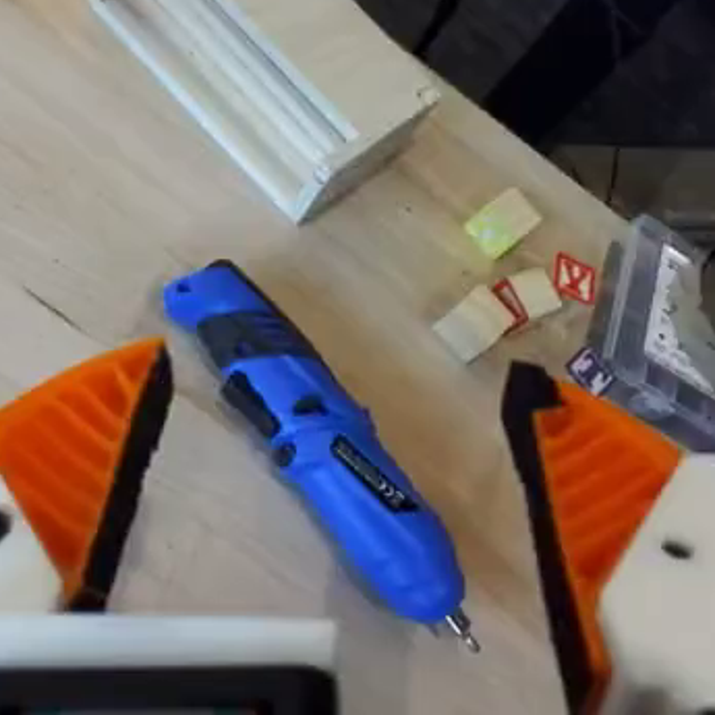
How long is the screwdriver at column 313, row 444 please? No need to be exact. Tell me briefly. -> Around 9 inches long.
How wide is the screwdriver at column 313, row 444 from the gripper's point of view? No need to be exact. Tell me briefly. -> Maybe 2 inches.
